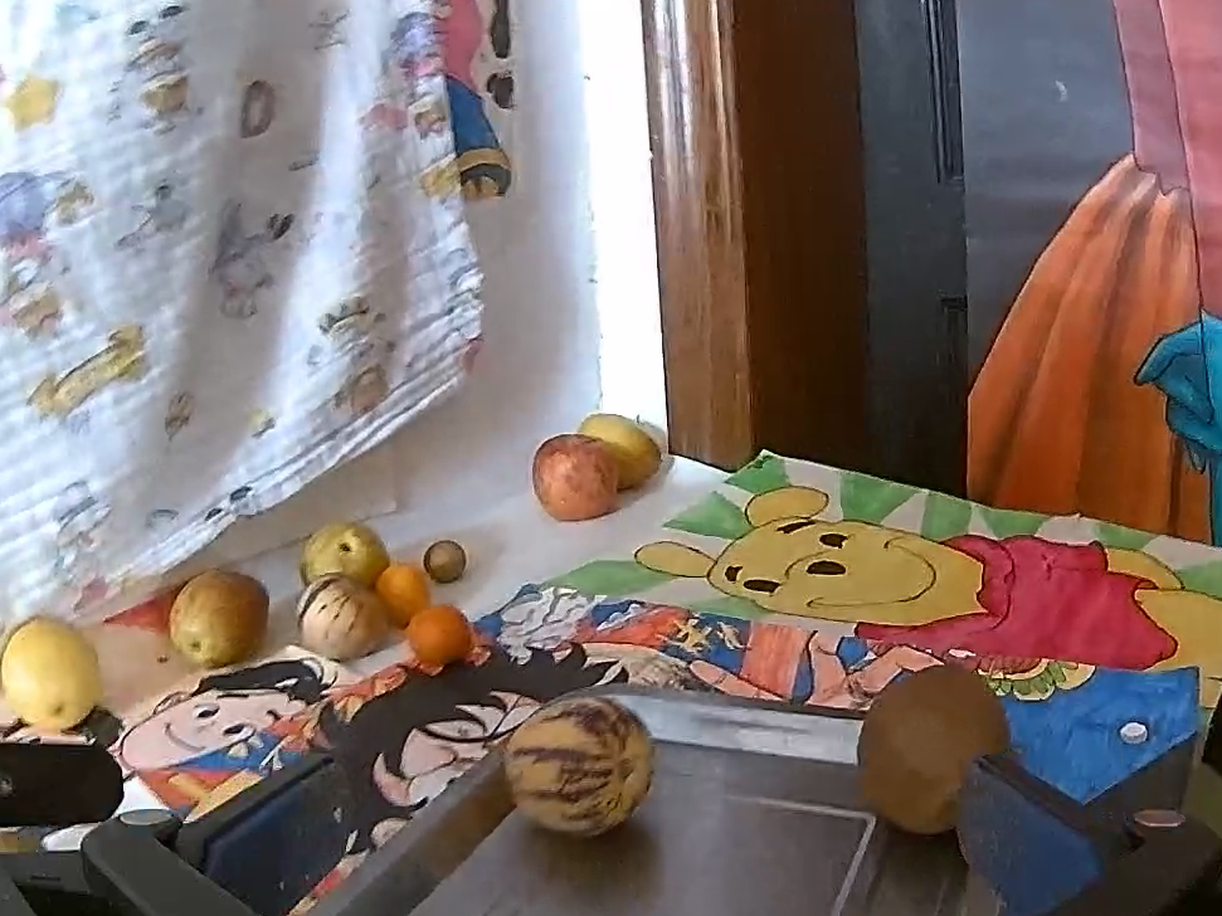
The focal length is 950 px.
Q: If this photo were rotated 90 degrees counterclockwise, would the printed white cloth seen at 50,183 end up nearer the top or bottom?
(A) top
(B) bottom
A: B
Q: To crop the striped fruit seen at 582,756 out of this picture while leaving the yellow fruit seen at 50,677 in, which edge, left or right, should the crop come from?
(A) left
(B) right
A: B
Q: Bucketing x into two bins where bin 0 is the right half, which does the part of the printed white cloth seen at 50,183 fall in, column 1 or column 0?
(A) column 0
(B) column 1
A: B
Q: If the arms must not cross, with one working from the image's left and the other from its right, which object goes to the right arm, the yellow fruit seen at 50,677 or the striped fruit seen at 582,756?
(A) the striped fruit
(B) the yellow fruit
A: A
